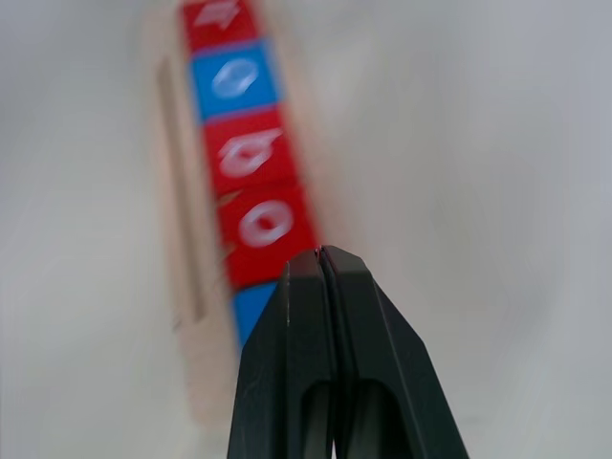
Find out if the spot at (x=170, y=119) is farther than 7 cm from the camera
yes
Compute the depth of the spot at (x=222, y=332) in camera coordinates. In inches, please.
Roughly 4.7 in from the viewpoint.
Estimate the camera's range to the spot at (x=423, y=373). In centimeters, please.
I'd estimate 6.1 cm.
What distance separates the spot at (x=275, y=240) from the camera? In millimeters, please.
The camera is 120 mm from the spot at (x=275, y=240).
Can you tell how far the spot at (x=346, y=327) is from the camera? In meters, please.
The depth is 0.065 m.
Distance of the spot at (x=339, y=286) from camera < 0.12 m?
yes
